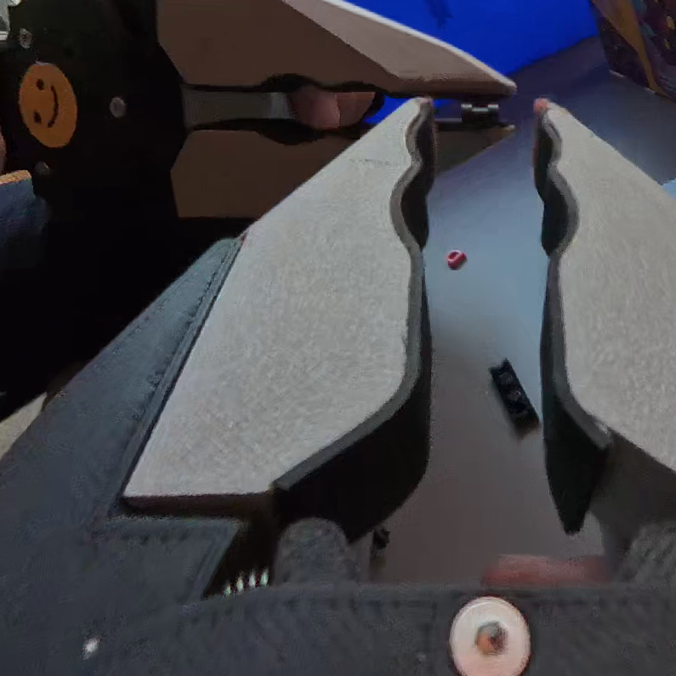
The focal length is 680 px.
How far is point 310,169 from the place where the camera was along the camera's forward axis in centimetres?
17.6

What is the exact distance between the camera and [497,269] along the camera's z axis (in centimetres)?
29.3

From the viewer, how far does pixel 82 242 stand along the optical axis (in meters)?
0.394

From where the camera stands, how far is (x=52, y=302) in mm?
422

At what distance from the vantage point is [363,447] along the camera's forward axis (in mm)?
74

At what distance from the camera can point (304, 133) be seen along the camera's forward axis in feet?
0.591

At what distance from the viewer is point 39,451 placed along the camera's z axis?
0.260 ft

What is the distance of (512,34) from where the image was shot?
386mm
